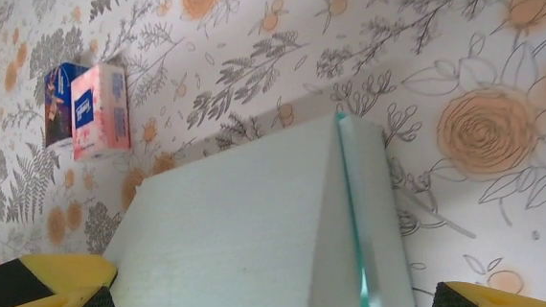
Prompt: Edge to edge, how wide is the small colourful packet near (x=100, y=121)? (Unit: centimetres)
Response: roughly 5.1 cm

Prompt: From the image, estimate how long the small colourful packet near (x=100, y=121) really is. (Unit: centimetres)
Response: I'd say 7.6 cm.

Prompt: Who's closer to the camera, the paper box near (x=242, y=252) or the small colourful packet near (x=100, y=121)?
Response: Should be the paper box.

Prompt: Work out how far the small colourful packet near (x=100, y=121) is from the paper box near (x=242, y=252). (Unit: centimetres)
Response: I'd say 21.6 cm.

